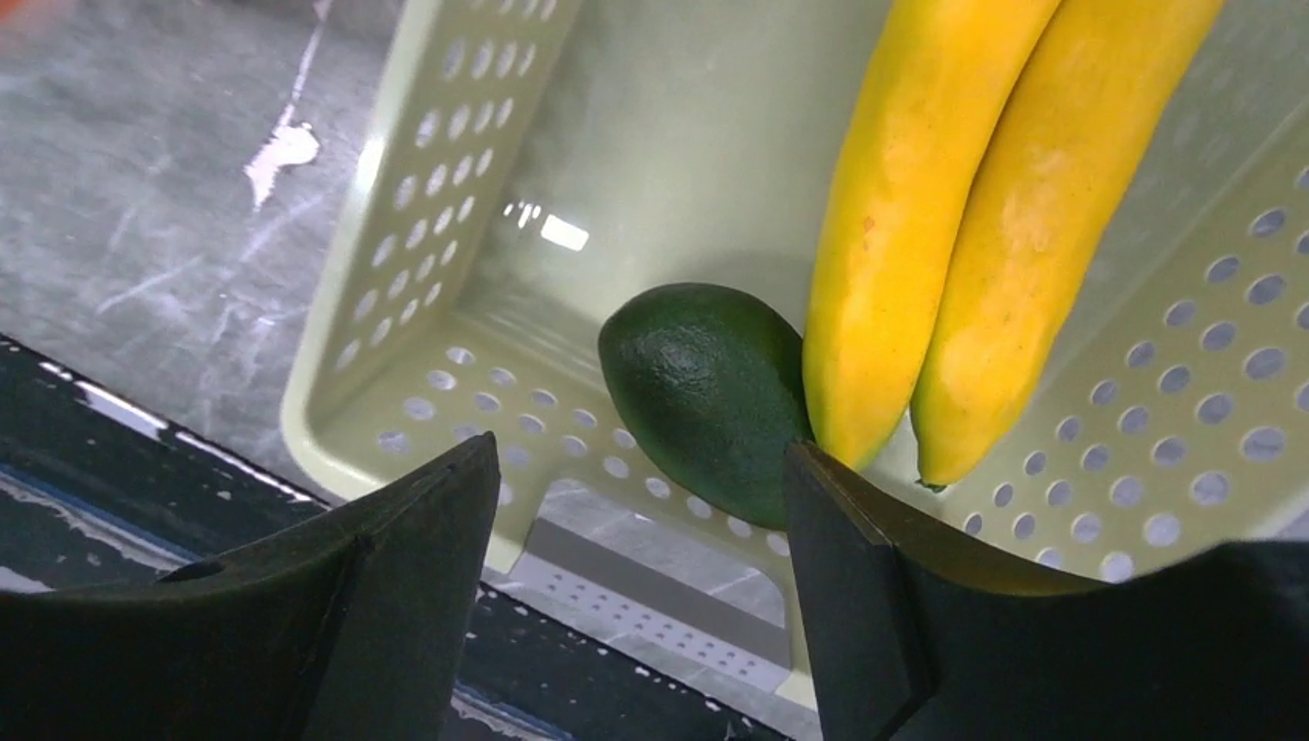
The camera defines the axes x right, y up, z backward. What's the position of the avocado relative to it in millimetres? [8, 6, -178]
